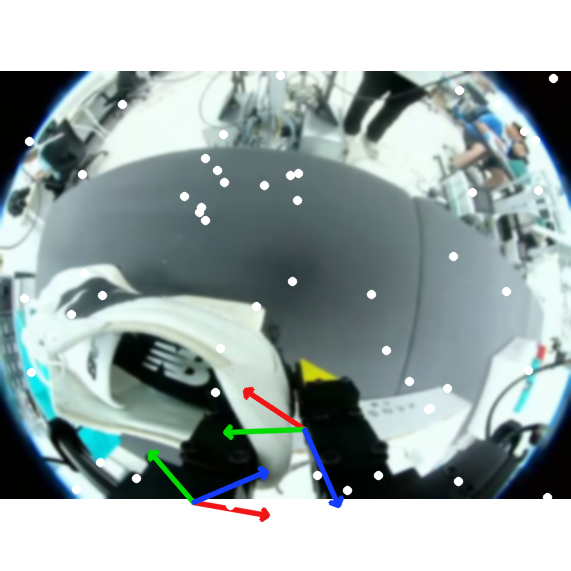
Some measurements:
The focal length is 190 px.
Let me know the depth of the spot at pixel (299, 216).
Approximately 0.246 meters.
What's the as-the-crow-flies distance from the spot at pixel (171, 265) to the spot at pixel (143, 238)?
Just about 0.080 meters.
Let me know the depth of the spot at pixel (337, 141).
It's roughly 0.697 meters from the lens.
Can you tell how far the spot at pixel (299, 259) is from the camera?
The camera is 0.245 meters from the spot at pixel (299, 259).
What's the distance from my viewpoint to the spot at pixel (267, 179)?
Approximately 0.243 meters.
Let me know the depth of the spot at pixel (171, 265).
About 0.233 meters from the camera.
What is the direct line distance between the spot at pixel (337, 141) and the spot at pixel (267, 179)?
Somewhere around 0.792 meters.
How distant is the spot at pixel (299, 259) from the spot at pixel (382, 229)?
About 0.142 meters apart.
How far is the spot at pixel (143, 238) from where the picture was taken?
0.229 meters.
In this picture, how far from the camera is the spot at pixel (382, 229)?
0.255 meters, roughly.
